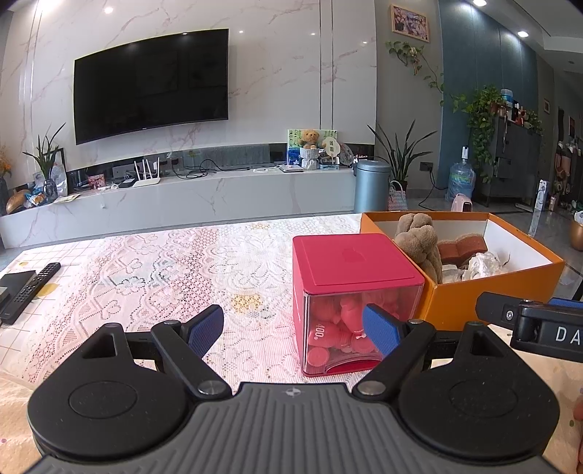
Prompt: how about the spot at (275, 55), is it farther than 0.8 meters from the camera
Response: yes

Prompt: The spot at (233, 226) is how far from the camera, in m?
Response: The spot at (233, 226) sits about 0.649 meters away.

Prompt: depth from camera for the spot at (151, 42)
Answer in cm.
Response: Somewhere near 126.9 centimeters.

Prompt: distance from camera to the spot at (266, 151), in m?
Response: The camera is 1.922 meters from the spot at (266, 151).

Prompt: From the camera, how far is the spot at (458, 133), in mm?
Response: 2142 millimeters, roughly.

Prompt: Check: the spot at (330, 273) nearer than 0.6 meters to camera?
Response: yes

